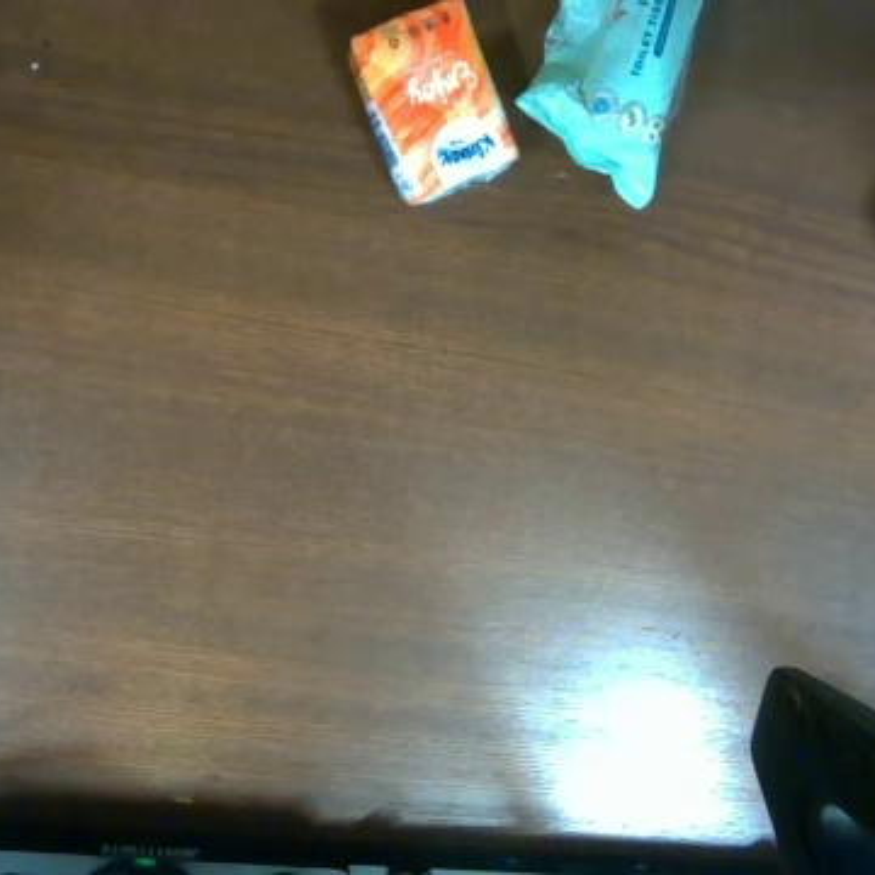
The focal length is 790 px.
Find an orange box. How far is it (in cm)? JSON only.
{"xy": [426, 83], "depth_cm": 34.3}
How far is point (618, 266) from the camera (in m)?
0.395
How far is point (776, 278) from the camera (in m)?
0.409
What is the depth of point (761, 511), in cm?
42.4
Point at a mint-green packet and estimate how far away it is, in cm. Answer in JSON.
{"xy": [603, 88], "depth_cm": 33.8}
